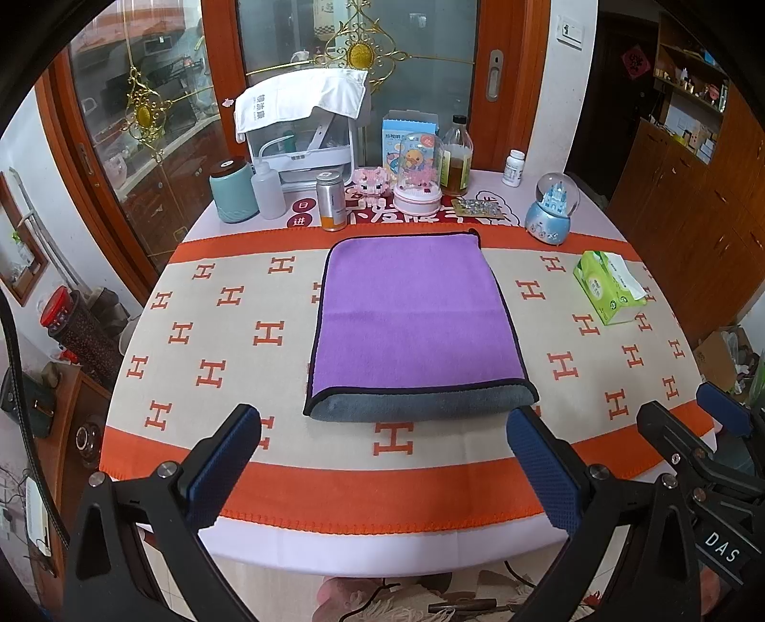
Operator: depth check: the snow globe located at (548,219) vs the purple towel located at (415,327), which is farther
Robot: The snow globe.
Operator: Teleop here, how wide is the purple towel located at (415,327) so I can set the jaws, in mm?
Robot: 291 millimeters.
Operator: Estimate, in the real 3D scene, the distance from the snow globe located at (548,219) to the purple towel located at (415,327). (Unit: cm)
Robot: 37.1 centimeters.
